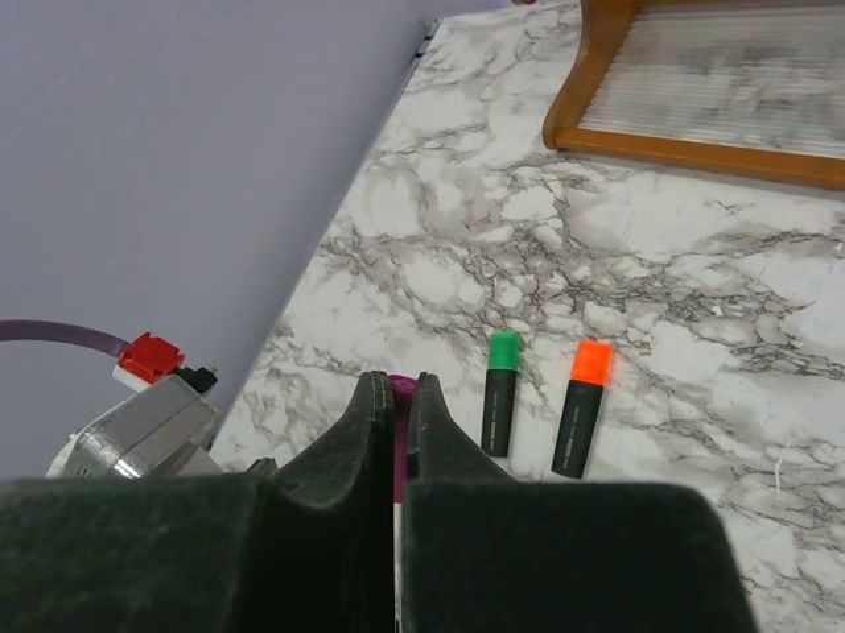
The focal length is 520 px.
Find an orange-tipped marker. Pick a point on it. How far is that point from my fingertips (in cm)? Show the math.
Where the fingertips would meet: pixel (406, 388), depth ≈ 14.9 cm
Orange-tipped marker: pixel (588, 379), depth ≈ 40.1 cm
Ahead = object depth - fingertip depth = 40.1 - 14.9 = 25.2 cm
Right of the fingertips ≈ 13.1 cm
Down from the fingertips ≈ 2.6 cm
Straight-line distance = √(ahead² + right² + down²) = √(25.2² + 13.1² + 2.6²) = 28.5 cm
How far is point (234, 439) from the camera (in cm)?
62.4
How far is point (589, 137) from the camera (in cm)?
47.6
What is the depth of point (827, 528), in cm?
30.7
